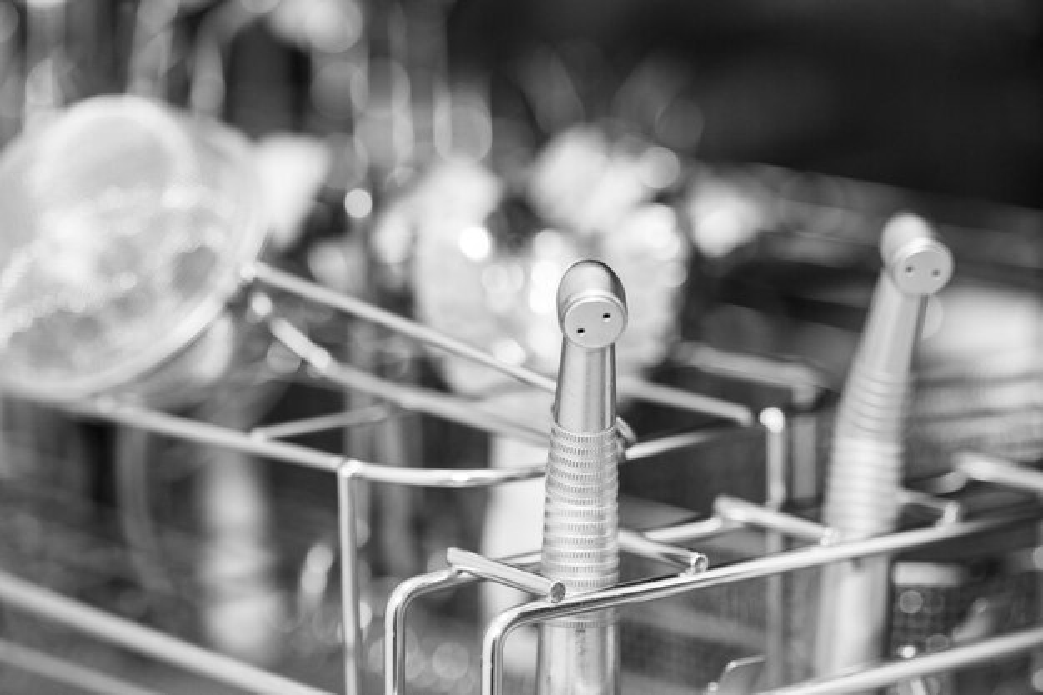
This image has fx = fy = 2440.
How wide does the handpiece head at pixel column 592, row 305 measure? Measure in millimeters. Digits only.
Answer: 10
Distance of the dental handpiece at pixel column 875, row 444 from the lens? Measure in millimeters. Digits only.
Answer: 421
